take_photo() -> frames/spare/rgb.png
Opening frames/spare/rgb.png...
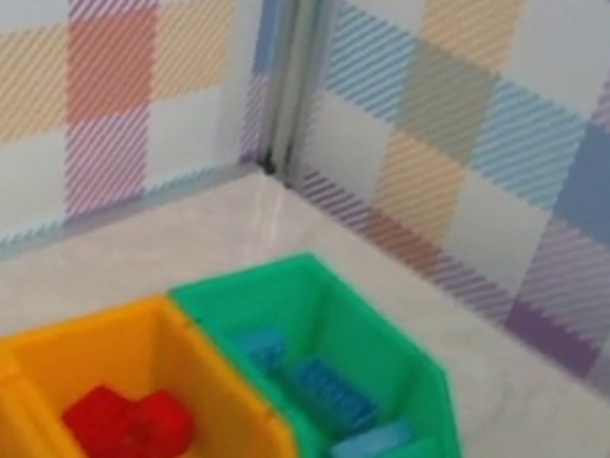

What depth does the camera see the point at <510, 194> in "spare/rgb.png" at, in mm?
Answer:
802 millimetres.
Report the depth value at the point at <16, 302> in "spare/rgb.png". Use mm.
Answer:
667 millimetres.
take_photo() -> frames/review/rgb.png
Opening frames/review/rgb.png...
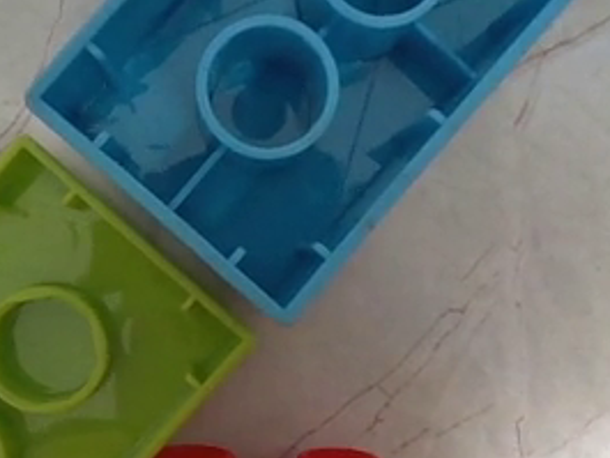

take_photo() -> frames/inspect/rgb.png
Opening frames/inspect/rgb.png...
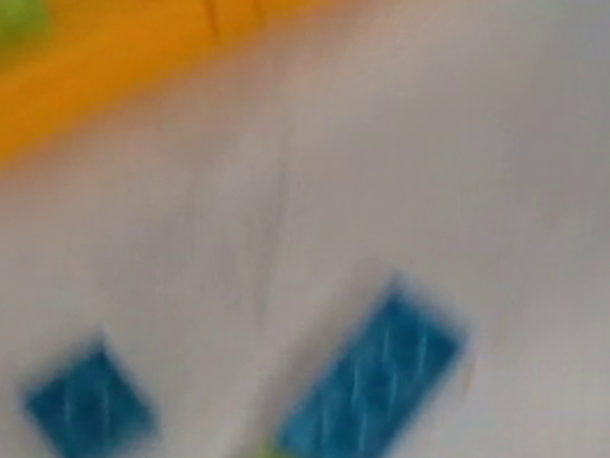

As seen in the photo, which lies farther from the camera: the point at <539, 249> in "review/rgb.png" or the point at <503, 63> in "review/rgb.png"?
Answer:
The point at <539, 249> in "review/rgb.png".
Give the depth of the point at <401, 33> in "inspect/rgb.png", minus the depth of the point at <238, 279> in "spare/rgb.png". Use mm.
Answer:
-252 millimetres.
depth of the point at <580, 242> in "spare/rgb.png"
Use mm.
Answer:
767 millimetres.
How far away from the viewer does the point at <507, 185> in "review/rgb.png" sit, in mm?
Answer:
109 millimetres.
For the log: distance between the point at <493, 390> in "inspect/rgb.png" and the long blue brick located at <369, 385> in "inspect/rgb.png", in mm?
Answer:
50 millimetres.
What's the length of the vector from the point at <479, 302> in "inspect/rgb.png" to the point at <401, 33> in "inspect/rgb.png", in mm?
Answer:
112 millimetres.
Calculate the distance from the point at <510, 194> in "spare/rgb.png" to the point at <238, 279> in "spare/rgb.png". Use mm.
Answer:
300 millimetres.
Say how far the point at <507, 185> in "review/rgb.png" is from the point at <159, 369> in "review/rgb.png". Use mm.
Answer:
46 millimetres.
